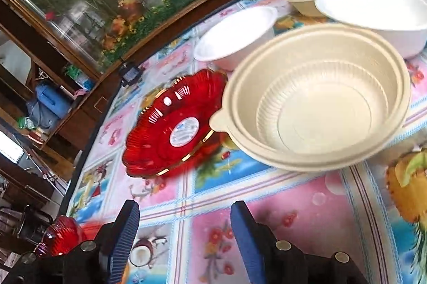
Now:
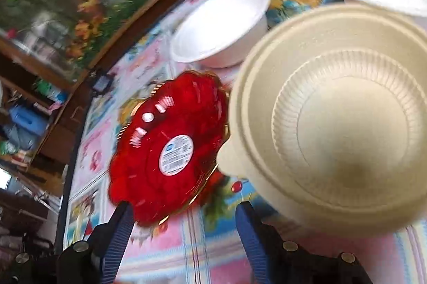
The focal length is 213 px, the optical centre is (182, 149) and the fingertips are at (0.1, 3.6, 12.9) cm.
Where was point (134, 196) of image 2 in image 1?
[144, 160]
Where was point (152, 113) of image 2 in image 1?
[171, 99]
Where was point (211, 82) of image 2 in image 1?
[221, 79]
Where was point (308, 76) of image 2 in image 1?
[294, 80]
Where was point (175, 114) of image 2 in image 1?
[189, 102]
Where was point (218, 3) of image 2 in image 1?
[238, 17]
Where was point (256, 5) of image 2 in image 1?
[265, 21]
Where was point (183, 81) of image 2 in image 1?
[200, 76]
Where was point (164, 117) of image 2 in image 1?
[180, 103]
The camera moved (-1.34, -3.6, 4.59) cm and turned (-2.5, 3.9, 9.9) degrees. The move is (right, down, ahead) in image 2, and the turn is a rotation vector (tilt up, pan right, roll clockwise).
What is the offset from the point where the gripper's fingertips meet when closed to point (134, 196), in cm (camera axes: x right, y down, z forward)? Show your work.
Match in image 1: (144, 160)
Lens distortion: small
Without the rotation = (144, 160) rotated by (2.5, -3.9, -9.9) degrees = (131, 159)
Parallax in y = 159 - 196 = -37 px
Pixels from centre = 159 - 149 = 10 px
Depth = (focal length * move down - pixels from centre * move ahead) / parallax = (213 * (-3.6) - 10 * 4.59) / (-37) = (-766.8 - 45.9) / (-37) = -812.7 / (-37) = 22.0 cm
Right of the camera: about -5.1 cm
Down from the camera: about 5.0 cm
From the fingertips = (right, down, depth) - fingertips = (-5.1, 5.0, 22.0) - (0.1, 3.6, 12.9) = (-5.2, 1.4, 9.1) cm
If I closed now, would that point be between the fingertips? no
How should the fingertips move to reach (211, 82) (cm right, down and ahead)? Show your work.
Match in image 1: (221, 79)
Lens distortion: small
Without the rotation = (221, 79) rotated by (2.5, -3.9, -9.9) degrees = (193, 65)
Parallax in x = 193 - 211 = -18 px
Pixels from centre = 193 - 182 = 11 px
Depth = (focal length * move right - pixels from centre * move ahead) / parallax = (213 * (-1.34) - 11 * 4.59) / (-18) = (-285.42 - 50.49) / (-18) = -335.91 / (-18) = 18.7 cm
Right of the camera: about 2.7 cm
Down from the camera: about -6.1 cm
From the fingertips = (right, down, depth) - fingertips = (2.7, -6.1, 18.7) - (0.1, 3.6, 12.9) = (2.6, -9.7, 5.8) cm
If I closed now, would that point be between the fingertips? no
